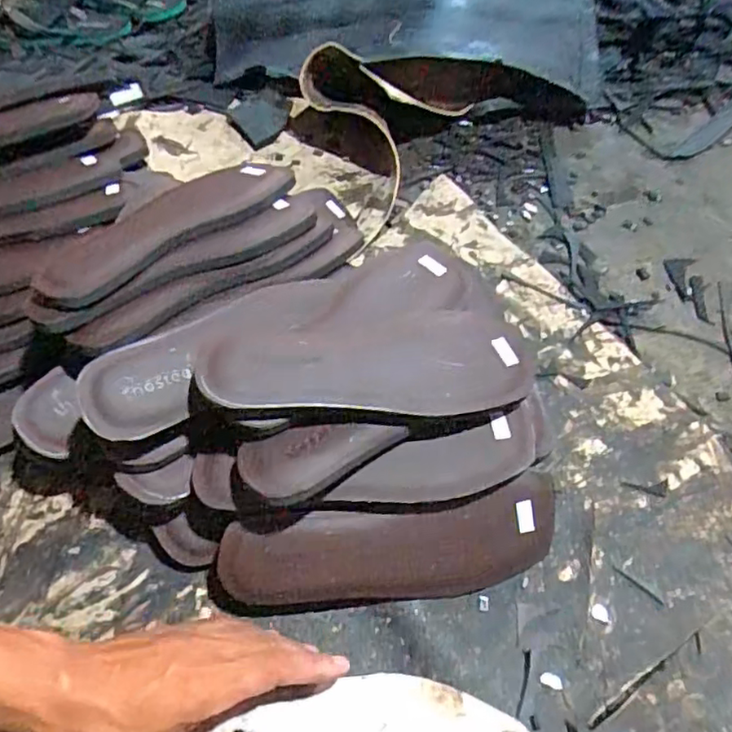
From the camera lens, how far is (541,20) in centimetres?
90.6

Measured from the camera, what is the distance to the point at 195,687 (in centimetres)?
36.2

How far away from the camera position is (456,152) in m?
0.87

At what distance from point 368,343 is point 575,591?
250 millimetres

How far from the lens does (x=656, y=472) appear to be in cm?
54.5

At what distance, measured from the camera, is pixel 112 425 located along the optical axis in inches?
17.10

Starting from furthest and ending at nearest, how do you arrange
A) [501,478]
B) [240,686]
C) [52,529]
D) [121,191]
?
1. [121,191]
2. [52,529]
3. [501,478]
4. [240,686]

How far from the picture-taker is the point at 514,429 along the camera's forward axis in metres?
0.48

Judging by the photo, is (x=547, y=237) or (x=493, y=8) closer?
(x=547, y=237)

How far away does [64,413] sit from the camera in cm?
50.0

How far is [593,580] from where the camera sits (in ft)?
1.60

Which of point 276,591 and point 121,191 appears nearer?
point 276,591

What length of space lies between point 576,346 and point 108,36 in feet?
3.05

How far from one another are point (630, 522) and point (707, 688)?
4.93 inches

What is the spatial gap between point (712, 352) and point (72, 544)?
0.62 m

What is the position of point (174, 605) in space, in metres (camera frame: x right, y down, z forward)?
(-0.152, 0.189, 0.496)

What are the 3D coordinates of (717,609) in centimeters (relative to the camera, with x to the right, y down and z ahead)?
(26.1, 18.1, 46.6)

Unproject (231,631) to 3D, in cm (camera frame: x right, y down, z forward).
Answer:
(-8.7, 17.3, 41.0)

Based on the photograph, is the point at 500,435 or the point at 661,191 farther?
the point at 661,191

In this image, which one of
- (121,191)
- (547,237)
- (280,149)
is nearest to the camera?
(121,191)

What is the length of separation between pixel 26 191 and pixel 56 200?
43mm

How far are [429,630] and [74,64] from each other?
1086 millimetres

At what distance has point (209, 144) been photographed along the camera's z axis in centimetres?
83.7
